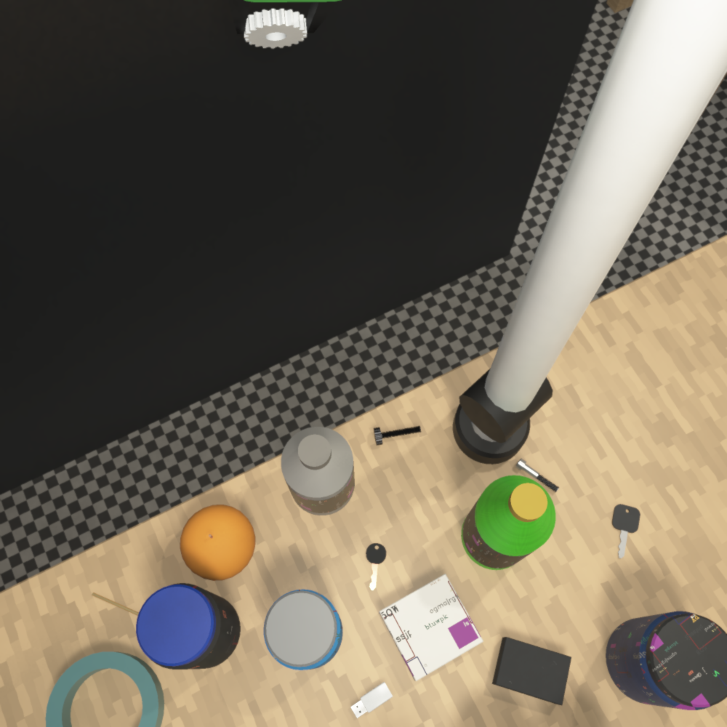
[request] Next: the gear seen at column 275, row 28 or the block seen at column 532, row 670, which is closer to the camera?
[reply] gear
[request] What is the depth value of the bottle seen at column 318, row 470? (in cm) Digits only.
[reply] 73.8
[request] Tell me: the key seen at column 375, row 560 or point column 302, row 592, which is nearer the camera?
[reply] point column 302, row 592
[request] Please tell me the depth of point column 236, row 339 as seen from the camera. (in cm) Digits only.
[reply] 141.4
[request] What's the z-distance of point column 286, row 618 from the camera? (in cm) Digits only.
[reply] 70.6
